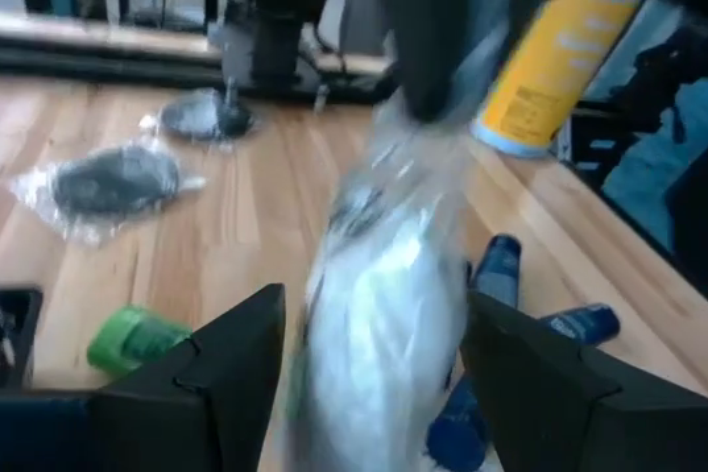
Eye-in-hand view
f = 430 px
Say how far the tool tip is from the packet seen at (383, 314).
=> ~42 millimetres
